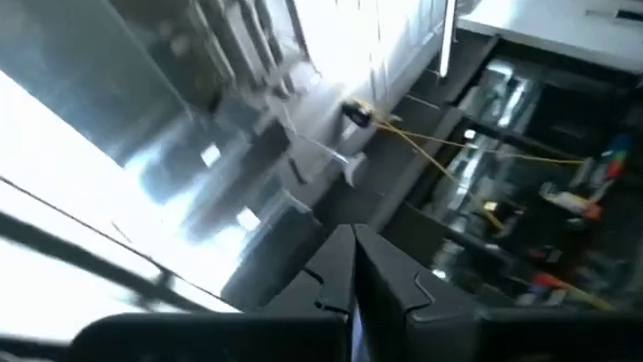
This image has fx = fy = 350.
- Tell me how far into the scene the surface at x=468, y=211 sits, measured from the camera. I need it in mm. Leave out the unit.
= 3226
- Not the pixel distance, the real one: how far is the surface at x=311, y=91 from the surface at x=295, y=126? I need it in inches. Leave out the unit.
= 12.7
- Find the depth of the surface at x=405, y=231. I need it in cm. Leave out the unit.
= 317.6
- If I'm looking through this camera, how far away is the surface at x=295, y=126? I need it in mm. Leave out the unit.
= 2905
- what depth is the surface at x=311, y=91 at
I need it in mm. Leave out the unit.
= 2878
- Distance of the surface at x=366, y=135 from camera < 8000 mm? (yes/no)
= yes
